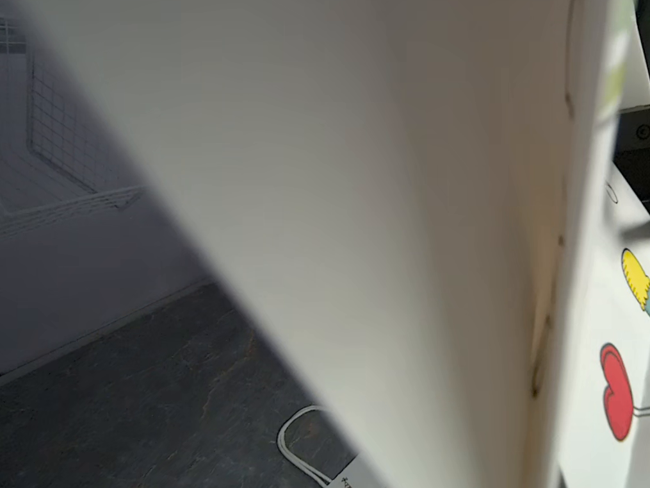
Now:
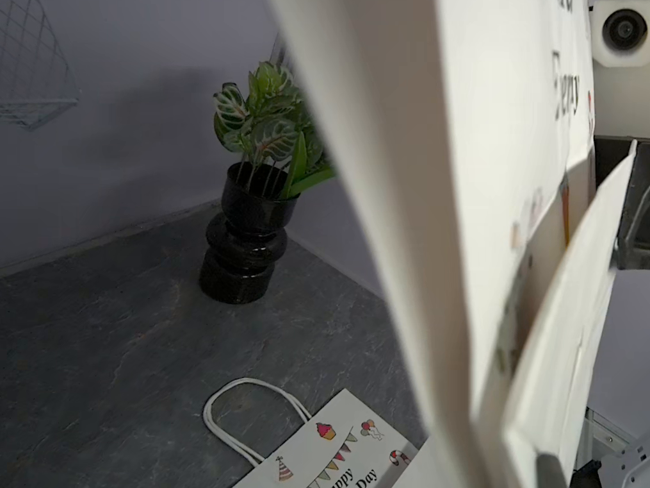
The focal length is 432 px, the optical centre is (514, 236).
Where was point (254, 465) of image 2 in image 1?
[323, 487]
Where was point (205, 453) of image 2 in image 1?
[281, 477]
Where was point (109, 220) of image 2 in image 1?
[193, 272]
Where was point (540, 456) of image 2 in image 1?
moved
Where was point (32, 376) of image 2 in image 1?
[140, 414]
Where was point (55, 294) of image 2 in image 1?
[154, 342]
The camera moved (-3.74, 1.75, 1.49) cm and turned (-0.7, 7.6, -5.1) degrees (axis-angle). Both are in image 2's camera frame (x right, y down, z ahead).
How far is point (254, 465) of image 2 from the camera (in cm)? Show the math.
Match in image 1: (323, 487)
Lens distortion: small, but non-square pixels can throw off triangulation
Estimated depth ≈ 48.7 cm
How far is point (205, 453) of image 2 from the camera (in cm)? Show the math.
Match in image 1: (281, 477)
Lens distortion: small, but non-square pixels can throw off triangulation
Estimated depth ≈ 47.3 cm
